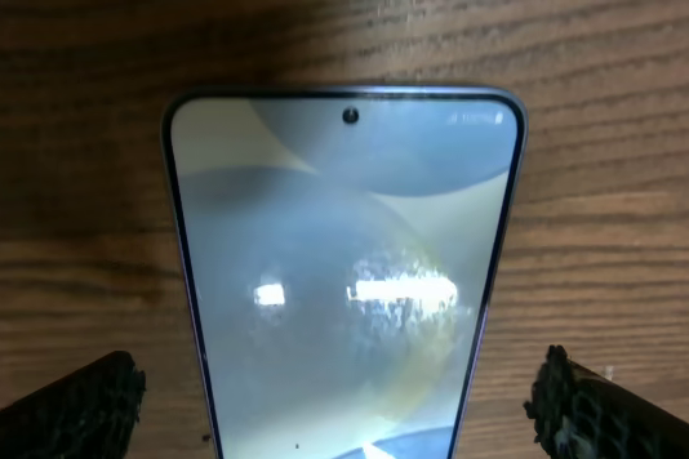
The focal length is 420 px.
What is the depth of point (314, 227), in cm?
9.5
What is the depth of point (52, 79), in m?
0.083
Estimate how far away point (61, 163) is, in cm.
9.0
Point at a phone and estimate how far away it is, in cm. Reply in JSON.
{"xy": [341, 183], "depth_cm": 9.1}
